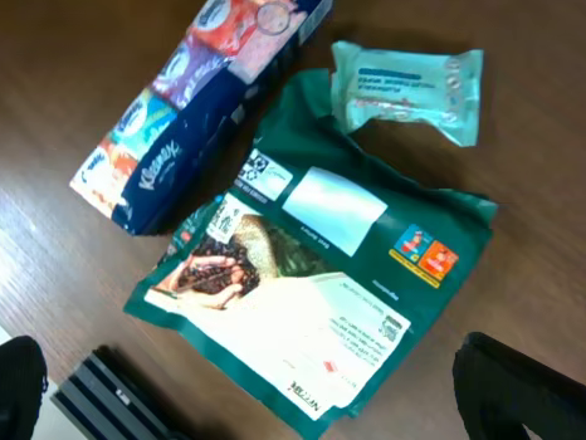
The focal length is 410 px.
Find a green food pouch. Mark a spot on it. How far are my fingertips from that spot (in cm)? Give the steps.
Where the fingertips would meet: at (255, 359), depth ≈ 9.5 cm
Green food pouch: at (303, 283), depth ≈ 28.0 cm
Ahead = object depth - fingertip depth = 28.0 - 9.5 = 18.5 cm
Right of the fingertips ≈ 3.1 cm
Down from the fingertips ≈ 1.3 cm
Straight-line distance = √(ahead² + right² + down²) = √(18.5² + 3.1² + 1.3²) = 18.8 cm
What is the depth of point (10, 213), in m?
0.398
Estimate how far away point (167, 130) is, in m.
0.323
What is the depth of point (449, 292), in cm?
29.3
